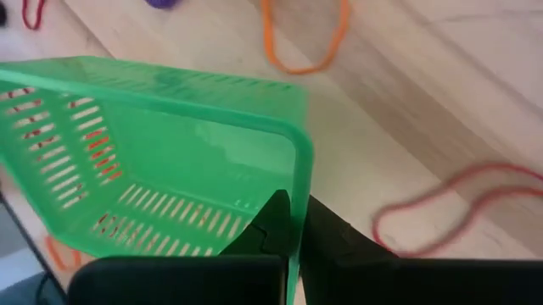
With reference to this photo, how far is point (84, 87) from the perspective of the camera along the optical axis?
0.303 feet

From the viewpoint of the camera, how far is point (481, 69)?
0.422ft

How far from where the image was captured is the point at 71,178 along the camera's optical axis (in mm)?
160

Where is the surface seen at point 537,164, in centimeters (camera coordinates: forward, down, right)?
(12.6, 0.5, 12.4)

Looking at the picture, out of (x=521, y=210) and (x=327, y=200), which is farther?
(x=327, y=200)

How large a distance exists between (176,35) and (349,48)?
0.131 meters

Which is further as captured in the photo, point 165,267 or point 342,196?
point 342,196

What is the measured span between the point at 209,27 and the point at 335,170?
0.430ft

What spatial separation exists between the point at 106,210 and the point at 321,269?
156mm

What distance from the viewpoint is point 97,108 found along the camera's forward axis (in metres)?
0.167

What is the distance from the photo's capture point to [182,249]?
0.155 metres

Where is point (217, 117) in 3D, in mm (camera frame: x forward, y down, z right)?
(79, -11, -15)

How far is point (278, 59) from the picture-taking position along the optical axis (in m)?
0.174

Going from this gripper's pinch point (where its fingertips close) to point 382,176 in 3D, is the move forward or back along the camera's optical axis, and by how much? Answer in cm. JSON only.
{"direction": "forward", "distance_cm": 4.9}

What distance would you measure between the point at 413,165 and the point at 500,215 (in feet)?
0.151

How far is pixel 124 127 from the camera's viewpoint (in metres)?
0.173

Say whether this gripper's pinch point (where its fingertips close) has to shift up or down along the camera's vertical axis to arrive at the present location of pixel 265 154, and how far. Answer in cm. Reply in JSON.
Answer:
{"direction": "up", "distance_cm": 1.8}

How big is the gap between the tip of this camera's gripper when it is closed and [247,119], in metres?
0.047

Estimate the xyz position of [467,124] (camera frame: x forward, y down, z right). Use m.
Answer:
(0.135, -0.015, 0.098)

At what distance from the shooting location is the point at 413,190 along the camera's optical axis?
0.498ft

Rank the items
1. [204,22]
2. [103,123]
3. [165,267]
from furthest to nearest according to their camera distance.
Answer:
[204,22] > [103,123] > [165,267]

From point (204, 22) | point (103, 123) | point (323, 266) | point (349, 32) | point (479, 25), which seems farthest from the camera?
point (204, 22)

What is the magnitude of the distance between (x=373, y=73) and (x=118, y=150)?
0.546ft

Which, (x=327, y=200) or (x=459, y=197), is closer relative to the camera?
(x=459, y=197)

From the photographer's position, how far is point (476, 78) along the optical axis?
0.427 ft

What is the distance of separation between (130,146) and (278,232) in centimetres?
14.6

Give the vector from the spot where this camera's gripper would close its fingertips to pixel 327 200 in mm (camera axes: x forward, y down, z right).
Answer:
(67, 11, 26)
